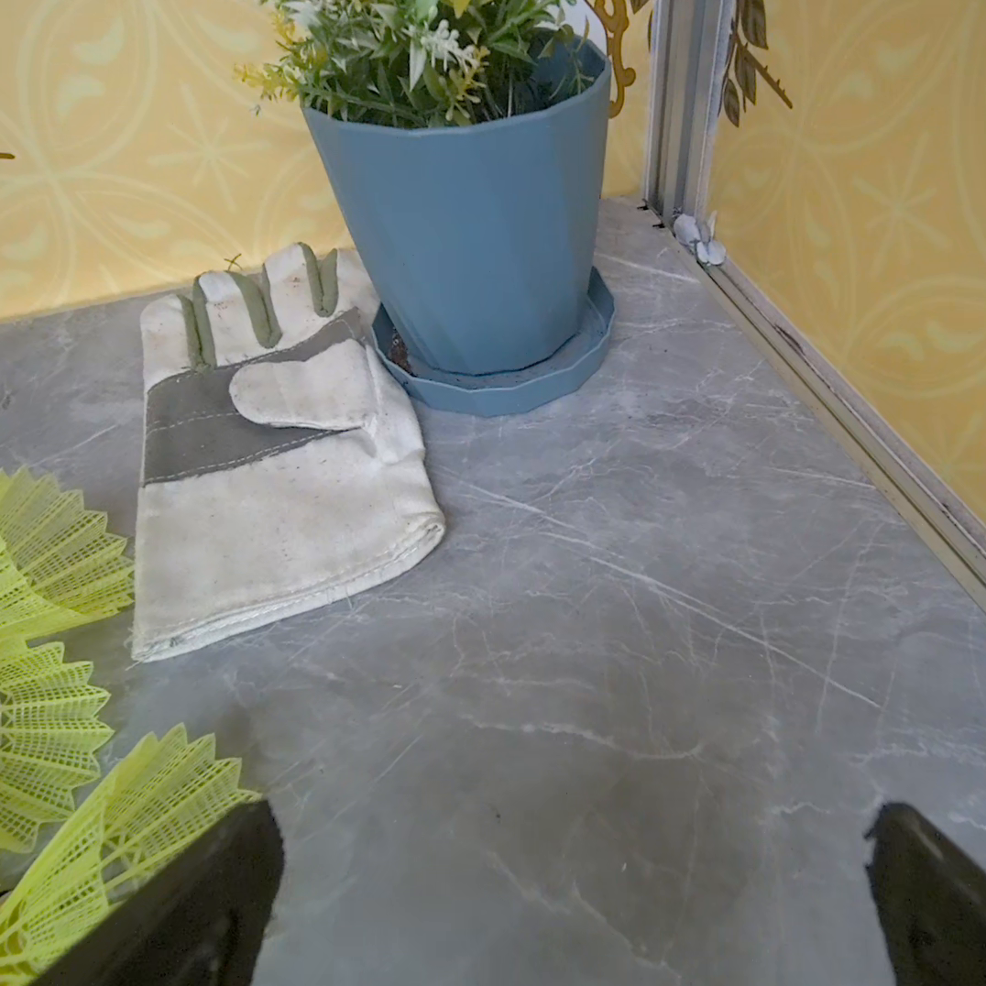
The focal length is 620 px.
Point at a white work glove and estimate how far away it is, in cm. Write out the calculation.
Position in the image: (285, 512)
Edges: (142, 479), (405, 397)
Span in the image = √((405 − 142)² + (479 − 397)²) = 275 px
Real span ≈ 13.1 cm
Distance = focal length × real span ÷ span in the image = 620 × 13.1 ÷ 275 = 29.5 cm
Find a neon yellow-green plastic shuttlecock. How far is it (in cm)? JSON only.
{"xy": [169, 791], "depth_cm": 18.3}
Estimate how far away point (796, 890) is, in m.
0.19
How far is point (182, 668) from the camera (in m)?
0.24
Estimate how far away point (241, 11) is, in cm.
36.0
